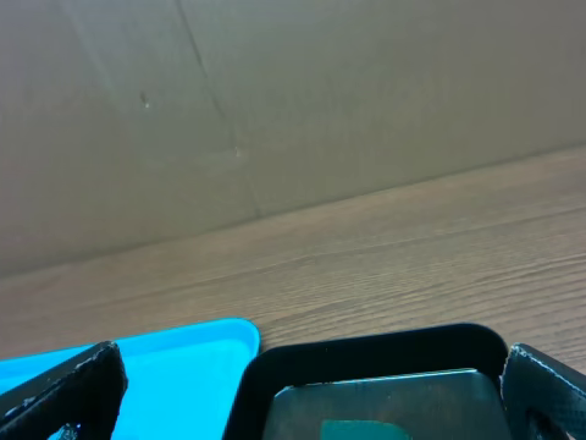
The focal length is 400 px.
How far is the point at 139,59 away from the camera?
561 mm

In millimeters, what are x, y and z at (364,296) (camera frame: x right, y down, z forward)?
(74, 79, 407)

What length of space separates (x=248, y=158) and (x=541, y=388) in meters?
0.564

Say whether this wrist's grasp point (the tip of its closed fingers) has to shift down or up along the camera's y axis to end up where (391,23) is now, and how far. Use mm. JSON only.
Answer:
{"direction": "up", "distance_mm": 290}

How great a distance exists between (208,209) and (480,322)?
46.4 centimetres

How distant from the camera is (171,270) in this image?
597 mm

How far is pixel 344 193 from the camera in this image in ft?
2.063

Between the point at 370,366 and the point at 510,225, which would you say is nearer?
the point at 370,366

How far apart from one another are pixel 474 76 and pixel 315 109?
0.729 feet

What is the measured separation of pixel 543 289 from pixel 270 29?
443mm

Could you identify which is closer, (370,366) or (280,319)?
(370,366)

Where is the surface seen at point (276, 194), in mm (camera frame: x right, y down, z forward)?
(-26, -40, 642)

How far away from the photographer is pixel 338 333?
371 millimetres

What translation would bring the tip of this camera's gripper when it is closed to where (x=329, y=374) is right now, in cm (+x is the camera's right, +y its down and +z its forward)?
(2.4, 8.7, 21.5)

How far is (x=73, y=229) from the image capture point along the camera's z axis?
71.4 centimetres

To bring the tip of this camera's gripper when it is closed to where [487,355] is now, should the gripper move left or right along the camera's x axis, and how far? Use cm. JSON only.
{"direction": "right", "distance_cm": 13.1}

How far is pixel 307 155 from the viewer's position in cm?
60.5

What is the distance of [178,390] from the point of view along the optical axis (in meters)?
0.366

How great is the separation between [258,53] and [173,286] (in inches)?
13.33

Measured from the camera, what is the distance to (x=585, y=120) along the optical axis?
1.767 feet

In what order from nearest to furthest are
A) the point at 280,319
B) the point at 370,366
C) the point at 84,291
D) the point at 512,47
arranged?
1. the point at 370,366
2. the point at 280,319
3. the point at 512,47
4. the point at 84,291

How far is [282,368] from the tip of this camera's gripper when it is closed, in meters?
0.236

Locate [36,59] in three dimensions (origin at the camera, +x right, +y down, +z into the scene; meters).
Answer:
(-0.365, -0.228, 0.575)

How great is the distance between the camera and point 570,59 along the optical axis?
0.504 m

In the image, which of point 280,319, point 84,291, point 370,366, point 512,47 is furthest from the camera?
point 84,291

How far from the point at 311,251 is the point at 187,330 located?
186 mm
